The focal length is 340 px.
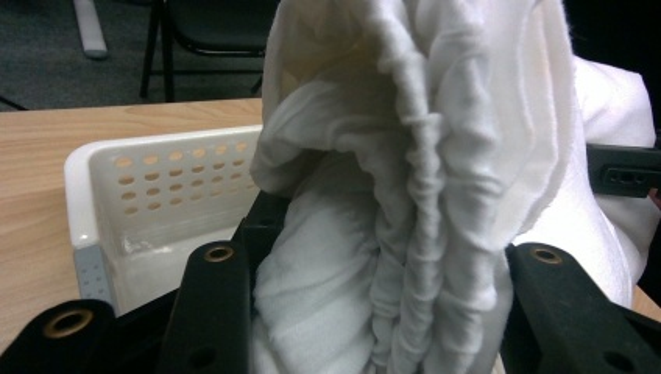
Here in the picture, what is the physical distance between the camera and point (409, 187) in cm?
6.1

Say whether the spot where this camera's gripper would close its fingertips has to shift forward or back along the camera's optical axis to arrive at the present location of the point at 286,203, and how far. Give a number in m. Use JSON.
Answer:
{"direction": "back", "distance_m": 0.026}

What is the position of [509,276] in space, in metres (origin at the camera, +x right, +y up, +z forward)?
(0.036, -0.018, 0.068)

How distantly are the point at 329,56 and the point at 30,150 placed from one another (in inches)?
11.81

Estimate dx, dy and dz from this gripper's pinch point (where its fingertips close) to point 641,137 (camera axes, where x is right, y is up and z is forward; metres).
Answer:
(0.143, 0.032, 0.052)

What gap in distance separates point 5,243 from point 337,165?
25.3 centimetres

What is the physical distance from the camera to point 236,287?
0.062 metres

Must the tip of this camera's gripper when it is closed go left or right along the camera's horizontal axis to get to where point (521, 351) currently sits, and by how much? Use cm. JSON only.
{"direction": "right", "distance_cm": 2.7}

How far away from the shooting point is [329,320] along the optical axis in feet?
0.221

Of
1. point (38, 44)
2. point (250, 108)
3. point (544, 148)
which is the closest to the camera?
point (544, 148)

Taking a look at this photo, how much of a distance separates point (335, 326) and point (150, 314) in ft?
0.120

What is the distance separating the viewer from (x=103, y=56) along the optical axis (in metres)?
1.234

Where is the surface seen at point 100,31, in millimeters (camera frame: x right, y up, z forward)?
(-881, 595, 1284)

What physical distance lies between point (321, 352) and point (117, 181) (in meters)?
0.200

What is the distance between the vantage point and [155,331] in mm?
66

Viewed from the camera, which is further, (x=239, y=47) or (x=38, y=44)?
(x=38, y=44)

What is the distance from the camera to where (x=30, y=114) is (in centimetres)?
28.1

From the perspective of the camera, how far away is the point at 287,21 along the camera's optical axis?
0.239 feet

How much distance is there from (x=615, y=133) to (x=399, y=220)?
164 millimetres

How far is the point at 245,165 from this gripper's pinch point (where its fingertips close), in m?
0.169

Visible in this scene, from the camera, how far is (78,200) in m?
0.165

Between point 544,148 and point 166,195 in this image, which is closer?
point 544,148

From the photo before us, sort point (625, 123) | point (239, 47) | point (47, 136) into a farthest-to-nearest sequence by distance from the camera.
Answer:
point (239, 47) > point (47, 136) > point (625, 123)

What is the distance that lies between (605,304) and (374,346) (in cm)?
4.3

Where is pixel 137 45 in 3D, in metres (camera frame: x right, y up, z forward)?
(-0.772, 0.567, 1.346)

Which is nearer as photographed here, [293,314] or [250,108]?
[293,314]

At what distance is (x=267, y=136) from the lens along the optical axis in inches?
3.03
